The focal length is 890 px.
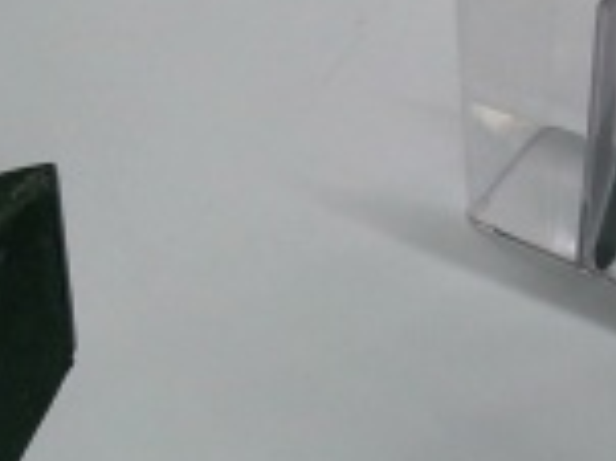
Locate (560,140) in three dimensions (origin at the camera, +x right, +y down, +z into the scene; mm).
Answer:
(70, -25, 239)

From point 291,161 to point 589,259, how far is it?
115 mm

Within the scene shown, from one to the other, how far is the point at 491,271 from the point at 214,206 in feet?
0.329

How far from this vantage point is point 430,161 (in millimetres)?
315

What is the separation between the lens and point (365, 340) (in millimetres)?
264

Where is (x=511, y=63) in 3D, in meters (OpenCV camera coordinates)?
(0.055, -0.045, 0.232)

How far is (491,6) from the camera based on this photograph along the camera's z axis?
223 millimetres

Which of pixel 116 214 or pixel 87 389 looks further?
pixel 116 214

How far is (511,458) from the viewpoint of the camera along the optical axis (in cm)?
23.1

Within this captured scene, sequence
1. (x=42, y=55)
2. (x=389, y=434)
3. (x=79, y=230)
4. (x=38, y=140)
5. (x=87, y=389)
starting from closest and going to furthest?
1. (x=389, y=434)
2. (x=87, y=389)
3. (x=79, y=230)
4. (x=38, y=140)
5. (x=42, y=55)

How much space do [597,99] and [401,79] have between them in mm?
137

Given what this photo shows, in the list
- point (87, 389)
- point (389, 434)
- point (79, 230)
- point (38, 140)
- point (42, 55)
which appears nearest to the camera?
point (389, 434)

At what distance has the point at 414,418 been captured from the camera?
0.244 meters

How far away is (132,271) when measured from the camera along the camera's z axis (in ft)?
0.977

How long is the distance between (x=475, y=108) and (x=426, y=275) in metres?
0.056

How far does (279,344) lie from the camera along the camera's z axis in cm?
26.8

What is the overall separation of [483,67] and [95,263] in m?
0.146

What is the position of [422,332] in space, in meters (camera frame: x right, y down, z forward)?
(0.034, 0.030, 0.263)

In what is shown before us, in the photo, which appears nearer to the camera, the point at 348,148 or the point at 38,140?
the point at 348,148

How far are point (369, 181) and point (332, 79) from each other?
0.065 meters

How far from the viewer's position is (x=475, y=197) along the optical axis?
0.927 ft

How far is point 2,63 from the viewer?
40.0cm

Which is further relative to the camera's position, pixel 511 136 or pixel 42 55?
pixel 42 55
